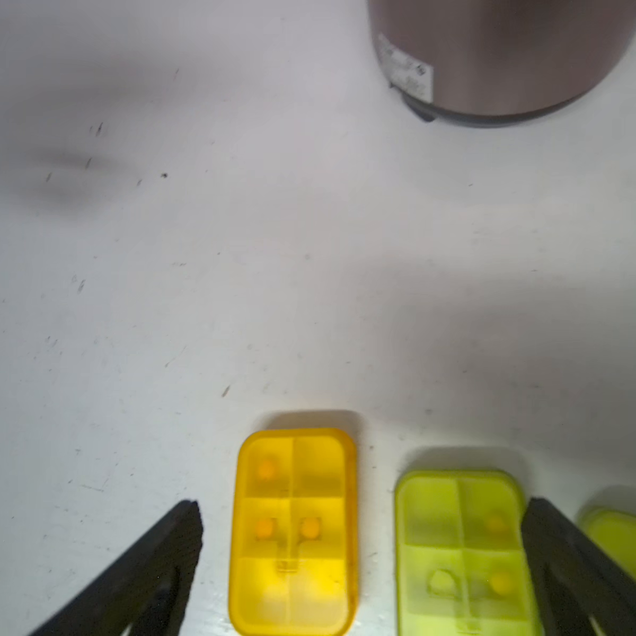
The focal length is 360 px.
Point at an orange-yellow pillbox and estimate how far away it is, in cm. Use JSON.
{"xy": [293, 532], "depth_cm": 19.8}
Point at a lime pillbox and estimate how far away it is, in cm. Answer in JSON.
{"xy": [459, 550], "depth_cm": 18.3}
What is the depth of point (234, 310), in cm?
26.3
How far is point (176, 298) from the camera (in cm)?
27.3
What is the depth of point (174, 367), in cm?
25.7
